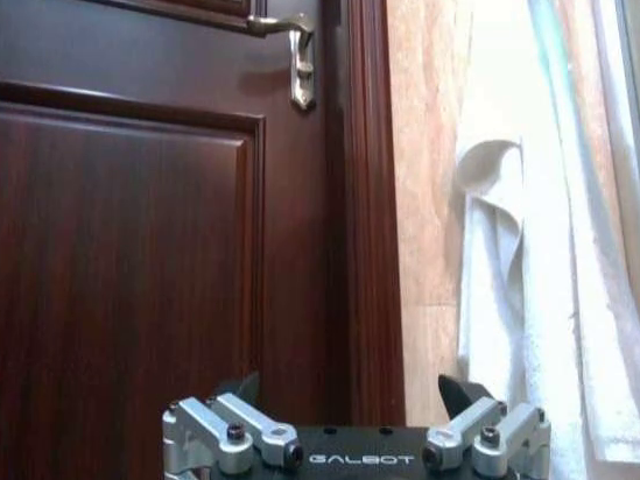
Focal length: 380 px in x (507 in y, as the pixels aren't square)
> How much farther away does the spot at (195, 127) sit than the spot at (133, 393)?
About 9.1 cm
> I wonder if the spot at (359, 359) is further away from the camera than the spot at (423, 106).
No
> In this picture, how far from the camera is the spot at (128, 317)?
About 56.8 cm
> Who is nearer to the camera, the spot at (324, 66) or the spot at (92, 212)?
The spot at (92, 212)
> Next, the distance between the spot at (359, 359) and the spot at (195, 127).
About 39.2 cm
